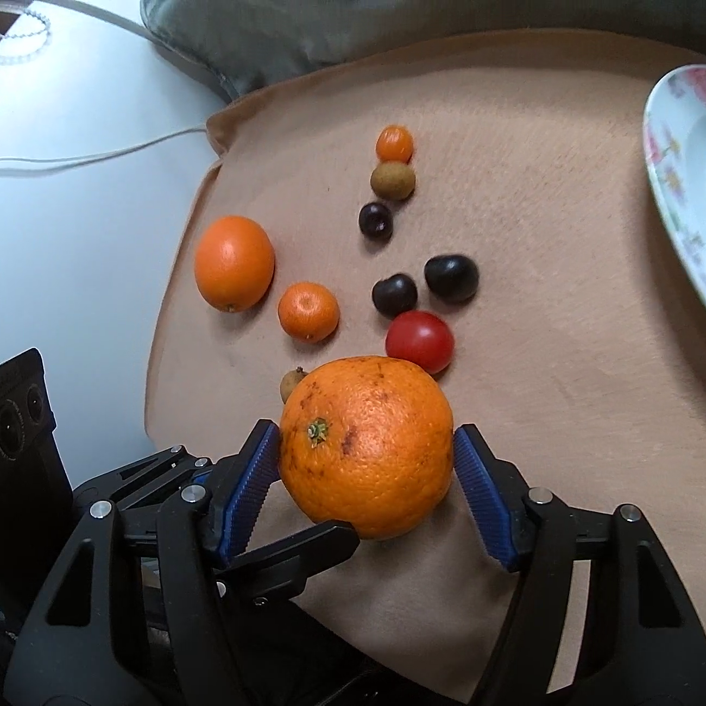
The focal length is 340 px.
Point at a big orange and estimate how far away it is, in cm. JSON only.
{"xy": [366, 446], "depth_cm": 10.1}
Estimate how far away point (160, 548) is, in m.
0.054
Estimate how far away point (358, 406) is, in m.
0.107
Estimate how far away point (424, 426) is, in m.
0.106
